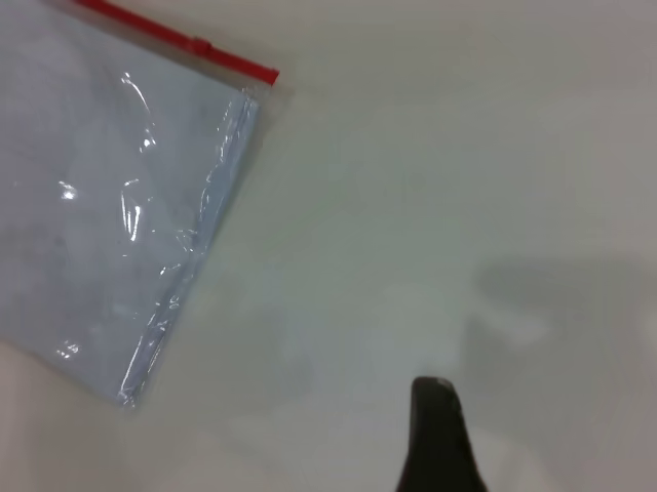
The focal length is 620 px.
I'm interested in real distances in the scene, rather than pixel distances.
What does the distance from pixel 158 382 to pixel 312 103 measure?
20.3 cm

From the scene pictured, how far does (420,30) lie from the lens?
39.0 cm

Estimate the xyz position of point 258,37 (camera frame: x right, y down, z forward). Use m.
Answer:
(-0.042, -0.139, 0.407)

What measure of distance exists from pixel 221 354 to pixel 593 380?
0.219 m

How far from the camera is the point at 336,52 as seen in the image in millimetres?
397

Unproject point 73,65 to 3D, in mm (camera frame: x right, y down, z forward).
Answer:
(-169, -127, 428)

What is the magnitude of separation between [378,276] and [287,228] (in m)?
0.064

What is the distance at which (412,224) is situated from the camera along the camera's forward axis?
378mm

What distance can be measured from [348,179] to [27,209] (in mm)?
218

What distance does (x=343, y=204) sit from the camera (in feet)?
1.270

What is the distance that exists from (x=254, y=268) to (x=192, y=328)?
55 millimetres

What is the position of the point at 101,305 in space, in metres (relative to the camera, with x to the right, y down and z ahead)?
(-0.144, 0.036, 0.408)

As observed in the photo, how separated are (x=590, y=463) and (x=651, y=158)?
176mm

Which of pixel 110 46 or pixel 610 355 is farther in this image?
pixel 110 46

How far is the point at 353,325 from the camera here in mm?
379

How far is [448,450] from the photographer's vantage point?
0.321 feet

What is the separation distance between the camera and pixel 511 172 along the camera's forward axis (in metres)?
0.371

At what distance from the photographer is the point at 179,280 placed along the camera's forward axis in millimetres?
400

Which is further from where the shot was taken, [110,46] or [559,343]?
[110,46]

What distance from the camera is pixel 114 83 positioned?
422mm
